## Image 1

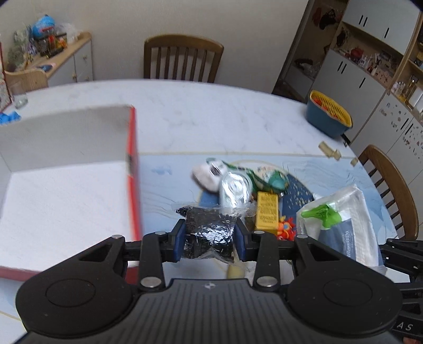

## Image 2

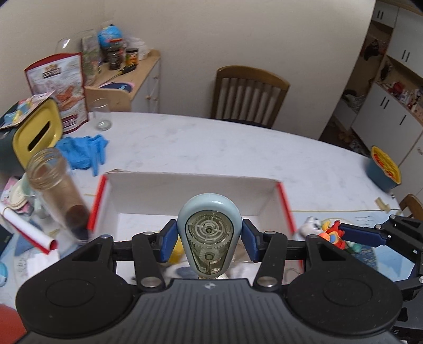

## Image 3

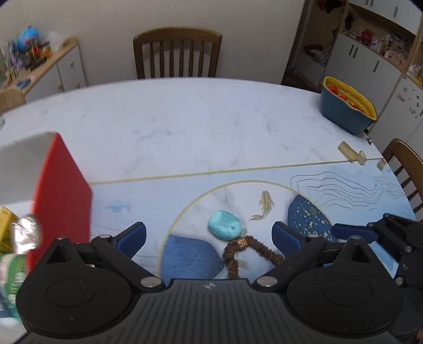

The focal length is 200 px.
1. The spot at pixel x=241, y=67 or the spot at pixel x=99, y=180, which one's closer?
For the spot at pixel x=99, y=180 versus the spot at pixel x=241, y=67, closer to the camera is the spot at pixel x=99, y=180.
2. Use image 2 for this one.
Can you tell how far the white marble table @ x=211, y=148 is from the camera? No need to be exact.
The scene depth at the white marble table @ x=211, y=148 is 50 centimetres.
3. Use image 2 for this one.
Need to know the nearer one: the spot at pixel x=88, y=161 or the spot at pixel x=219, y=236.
Depth-wise, of the spot at pixel x=88, y=161 and the spot at pixel x=219, y=236, the nearer is the spot at pixel x=219, y=236.
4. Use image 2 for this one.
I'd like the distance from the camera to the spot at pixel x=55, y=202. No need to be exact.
In camera coordinates, the spot at pixel x=55, y=202 has a depth of 19 centimetres.
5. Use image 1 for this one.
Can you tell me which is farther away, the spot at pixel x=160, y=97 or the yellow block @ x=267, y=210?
Between the spot at pixel x=160, y=97 and the yellow block @ x=267, y=210, the more distant from the lens is the spot at pixel x=160, y=97.
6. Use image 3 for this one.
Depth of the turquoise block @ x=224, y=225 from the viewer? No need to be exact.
Measured from the camera, the turquoise block @ x=224, y=225 is 21 centimetres away.
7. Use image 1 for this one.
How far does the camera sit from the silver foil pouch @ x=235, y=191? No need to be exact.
The camera sees the silver foil pouch @ x=235, y=191 at a depth of 29 centimetres.
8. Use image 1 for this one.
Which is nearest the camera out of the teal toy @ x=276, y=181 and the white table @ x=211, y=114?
For the teal toy @ x=276, y=181 versus the white table @ x=211, y=114, closer to the camera is the teal toy.
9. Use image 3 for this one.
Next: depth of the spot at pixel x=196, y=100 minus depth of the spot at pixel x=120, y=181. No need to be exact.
Subtracting the depth of the spot at pixel x=120, y=181 from that of the spot at pixel x=196, y=100 gives 14 centimetres.
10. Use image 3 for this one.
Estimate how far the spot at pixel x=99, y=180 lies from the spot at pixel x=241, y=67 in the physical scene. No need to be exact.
Measured in 3D, the distance from the spot at pixel x=241, y=67 to the spot at pixel x=99, y=180 is 114 centimetres.
